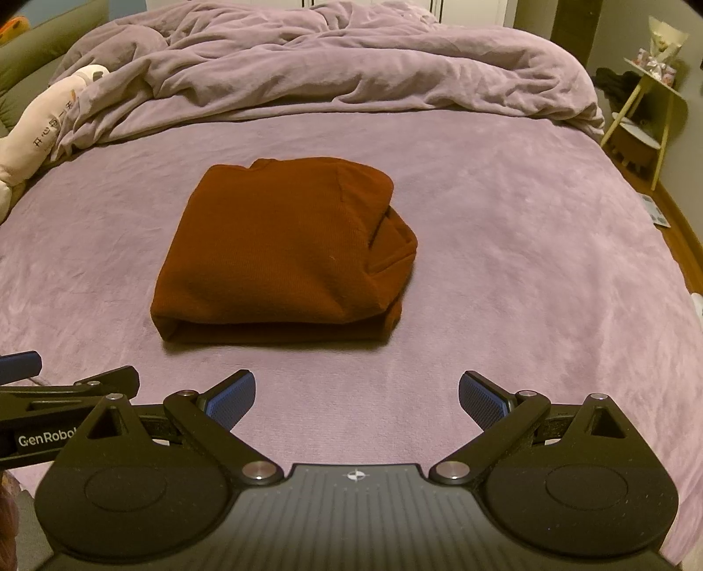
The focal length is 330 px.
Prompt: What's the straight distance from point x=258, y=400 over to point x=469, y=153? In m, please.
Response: 0.450 m.

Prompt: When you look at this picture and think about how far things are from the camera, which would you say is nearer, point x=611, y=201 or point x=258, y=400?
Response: Point x=258, y=400.

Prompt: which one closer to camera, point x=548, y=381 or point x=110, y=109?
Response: Point x=548, y=381.

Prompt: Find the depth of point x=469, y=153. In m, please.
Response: 0.456 m.

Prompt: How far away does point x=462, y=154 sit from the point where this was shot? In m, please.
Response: 0.454 m.

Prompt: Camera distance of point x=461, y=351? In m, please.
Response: 0.270 m.

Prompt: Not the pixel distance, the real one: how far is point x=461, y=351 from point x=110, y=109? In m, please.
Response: 0.891 m.

